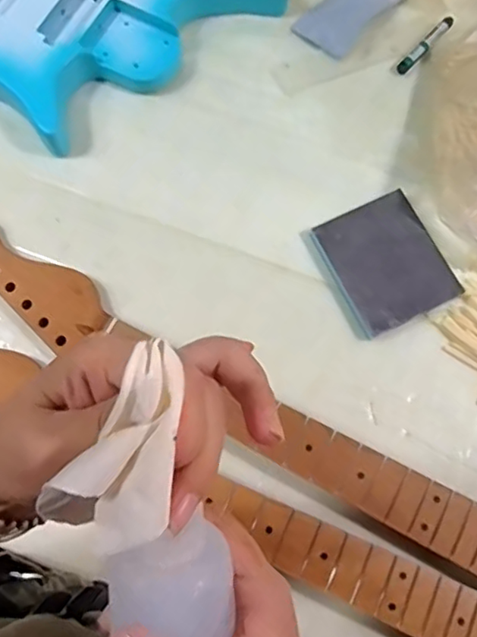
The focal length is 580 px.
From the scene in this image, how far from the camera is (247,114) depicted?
0.604 m

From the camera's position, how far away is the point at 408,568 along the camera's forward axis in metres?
0.462

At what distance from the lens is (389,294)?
0.536 m

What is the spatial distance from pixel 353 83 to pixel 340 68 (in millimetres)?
22

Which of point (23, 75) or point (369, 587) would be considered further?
point (23, 75)

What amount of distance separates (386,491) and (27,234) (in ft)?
1.350

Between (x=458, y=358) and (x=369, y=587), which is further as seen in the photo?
(x=458, y=358)

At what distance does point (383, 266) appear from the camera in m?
0.541

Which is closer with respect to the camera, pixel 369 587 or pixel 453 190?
pixel 369 587

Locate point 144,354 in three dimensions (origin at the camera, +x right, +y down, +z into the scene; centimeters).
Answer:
(-2.9, 1.1, 17.7)

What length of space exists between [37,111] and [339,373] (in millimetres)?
384

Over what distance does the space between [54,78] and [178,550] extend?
51.0cm

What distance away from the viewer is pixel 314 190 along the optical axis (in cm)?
57.6

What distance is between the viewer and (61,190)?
588mm

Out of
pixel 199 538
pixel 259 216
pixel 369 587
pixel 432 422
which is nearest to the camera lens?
pixel 199 538

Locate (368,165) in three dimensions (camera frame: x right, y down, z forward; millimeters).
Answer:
(129, -152, 588)

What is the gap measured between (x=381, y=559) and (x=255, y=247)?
0.981ft

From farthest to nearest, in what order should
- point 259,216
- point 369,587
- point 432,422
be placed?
point 259,216, point 432,422, point 369,587

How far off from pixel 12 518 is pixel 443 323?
41.9cm

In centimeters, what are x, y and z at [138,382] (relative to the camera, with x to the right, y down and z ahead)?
(-3.0, 1.9, 17.2)

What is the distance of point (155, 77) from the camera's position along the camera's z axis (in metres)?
0.609

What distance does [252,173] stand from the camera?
1.926 feet

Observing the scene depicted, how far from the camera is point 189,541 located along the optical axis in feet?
0.706
